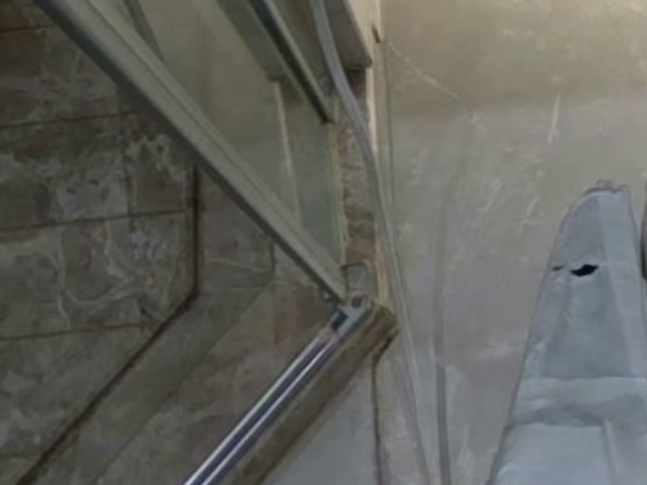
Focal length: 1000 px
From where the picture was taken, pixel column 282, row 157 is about 56.1 cm away.
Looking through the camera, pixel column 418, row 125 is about 71.2 cm away.
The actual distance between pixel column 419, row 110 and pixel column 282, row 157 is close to 18.4 cm.
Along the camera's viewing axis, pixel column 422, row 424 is 64.8 cm out.
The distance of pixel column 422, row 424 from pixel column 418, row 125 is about 20.9 cm.
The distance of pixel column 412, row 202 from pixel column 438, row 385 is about 12.9 cm.
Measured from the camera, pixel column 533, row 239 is 66.7 cm away.
